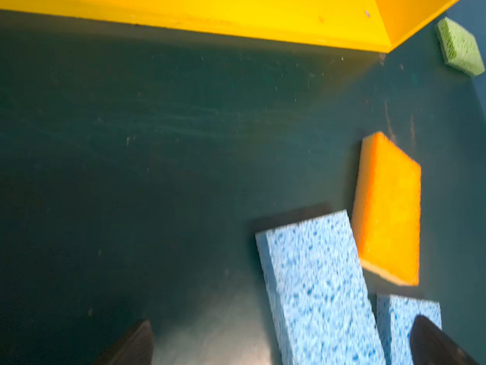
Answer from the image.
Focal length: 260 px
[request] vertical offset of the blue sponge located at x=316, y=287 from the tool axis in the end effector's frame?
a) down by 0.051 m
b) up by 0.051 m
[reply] a
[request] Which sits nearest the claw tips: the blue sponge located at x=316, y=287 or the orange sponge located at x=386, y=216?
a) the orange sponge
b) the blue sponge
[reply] b
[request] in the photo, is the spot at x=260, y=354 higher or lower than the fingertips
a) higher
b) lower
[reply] b
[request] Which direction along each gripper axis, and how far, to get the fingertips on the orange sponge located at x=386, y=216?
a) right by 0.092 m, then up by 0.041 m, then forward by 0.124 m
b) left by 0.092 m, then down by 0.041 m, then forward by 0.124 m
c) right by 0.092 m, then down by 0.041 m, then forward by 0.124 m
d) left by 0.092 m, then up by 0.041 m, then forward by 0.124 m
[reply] c
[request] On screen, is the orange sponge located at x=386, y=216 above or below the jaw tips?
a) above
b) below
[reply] a
